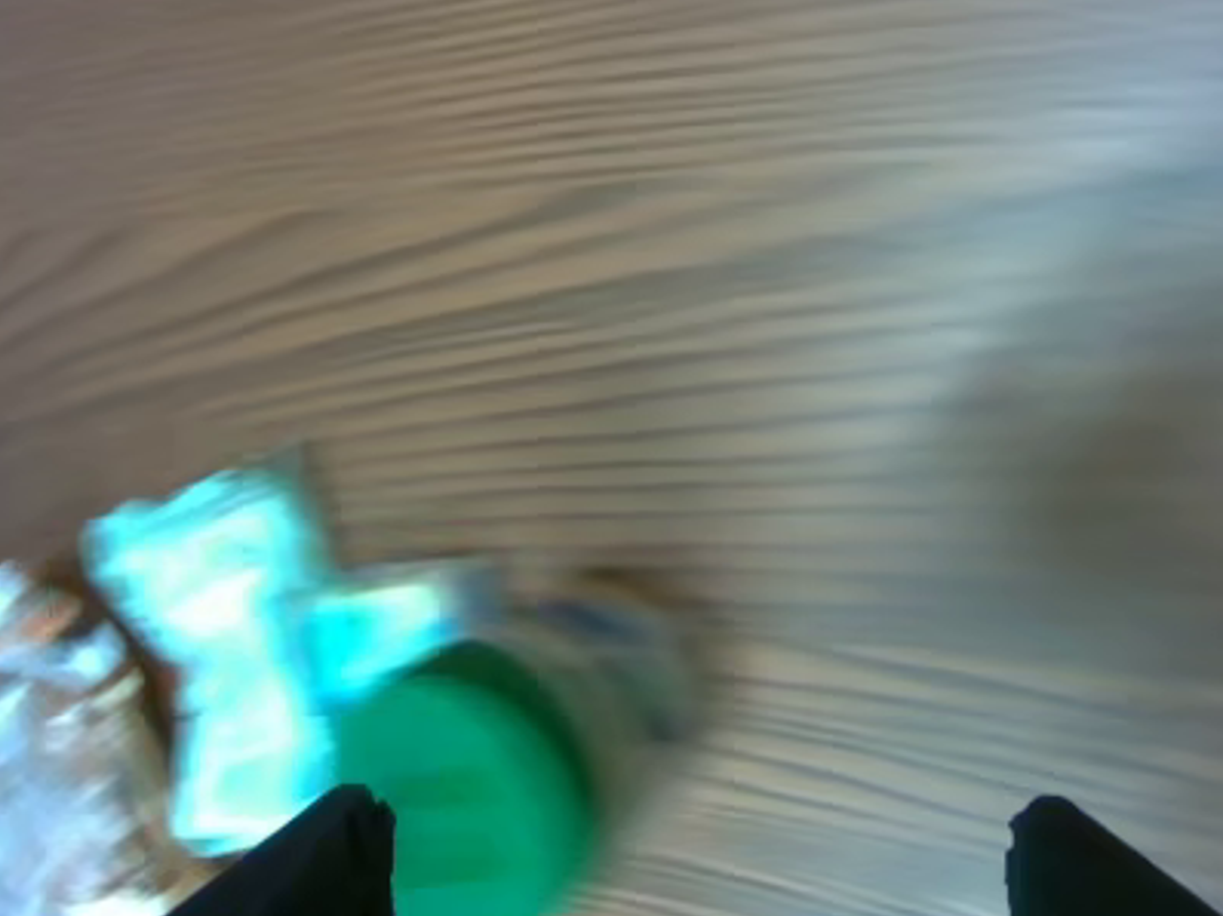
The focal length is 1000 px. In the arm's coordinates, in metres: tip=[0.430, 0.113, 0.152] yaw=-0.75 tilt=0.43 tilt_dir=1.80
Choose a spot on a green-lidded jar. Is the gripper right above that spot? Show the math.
Green-lidded jar: pixel (505, 742)
Where the gripper would land: (961, 505)
Offset right in the picture ≈ -0.076 m
Offset up in the picture ≈ -0.038 m
Picture right, in the arm's axes = (cos(yaw), sin(yaw)) = (cos(-0.75), sin(-0.75)) = (0.732, -0.682)
Picture up, in the arm's axes = (-sin(yaw), cos(yaw)) = (0.682, 0.732)
Move = offset right · picture right + offset up · picture up = -0.076 · (0.732, -0.682) + (-0.038) · (0.682, 0.732) = (-0.082, 0.024) m
Target = tip + move = (0.430, 0.113) + (-0.082, 0.024) = (0.348, 0.137) m
Length of the move = √((-0.082)² + 0.024²) = 0.085 m
Lined up (within 0.02 m)? 0.085 ≥ 0.02, so no
